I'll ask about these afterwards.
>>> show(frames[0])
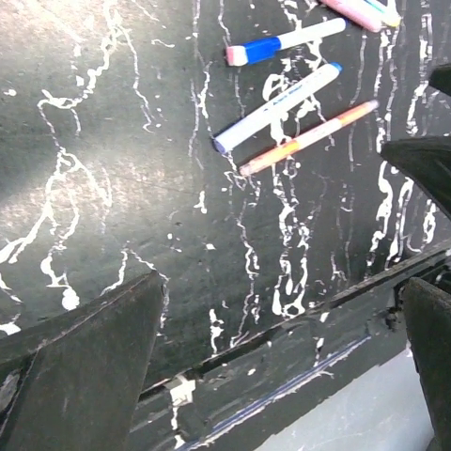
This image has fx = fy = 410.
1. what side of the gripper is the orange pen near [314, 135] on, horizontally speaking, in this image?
Right
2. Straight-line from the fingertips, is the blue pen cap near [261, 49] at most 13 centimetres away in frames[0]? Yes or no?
No
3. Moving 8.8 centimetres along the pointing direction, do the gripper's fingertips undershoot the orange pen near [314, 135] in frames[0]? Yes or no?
Yes
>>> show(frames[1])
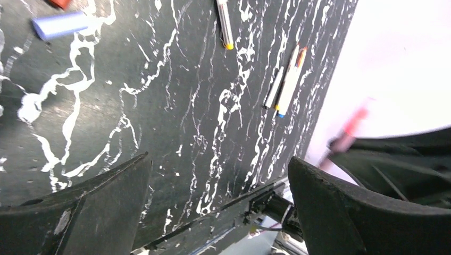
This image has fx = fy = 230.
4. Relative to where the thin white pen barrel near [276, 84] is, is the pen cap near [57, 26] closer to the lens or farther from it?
Closer
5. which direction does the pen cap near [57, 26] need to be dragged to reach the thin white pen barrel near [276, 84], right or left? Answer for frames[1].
Right
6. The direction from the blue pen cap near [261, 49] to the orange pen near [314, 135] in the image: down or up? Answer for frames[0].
Down
